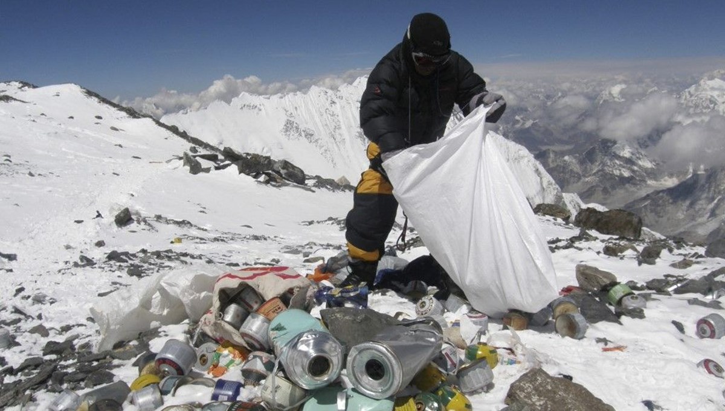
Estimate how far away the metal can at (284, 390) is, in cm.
253.2
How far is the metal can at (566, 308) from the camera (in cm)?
382.2
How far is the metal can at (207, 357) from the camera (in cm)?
336.5
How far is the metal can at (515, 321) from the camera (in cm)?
373.6
